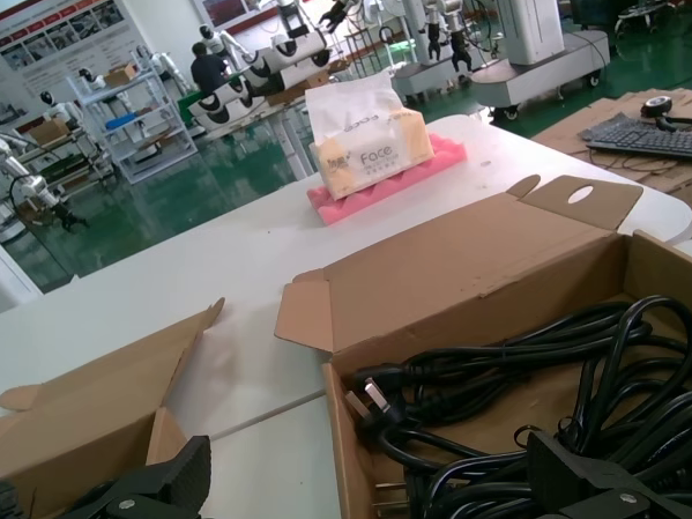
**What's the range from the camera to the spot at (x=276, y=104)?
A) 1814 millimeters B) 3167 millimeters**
A

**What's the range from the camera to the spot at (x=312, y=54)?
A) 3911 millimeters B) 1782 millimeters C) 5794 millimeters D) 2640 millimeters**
B

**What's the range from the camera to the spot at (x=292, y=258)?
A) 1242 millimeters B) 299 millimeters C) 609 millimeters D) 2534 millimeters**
C

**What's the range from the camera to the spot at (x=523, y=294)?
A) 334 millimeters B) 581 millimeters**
A

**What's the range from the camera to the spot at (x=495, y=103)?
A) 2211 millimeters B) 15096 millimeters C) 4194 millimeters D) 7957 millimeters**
A

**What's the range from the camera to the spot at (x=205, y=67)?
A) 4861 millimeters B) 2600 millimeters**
A

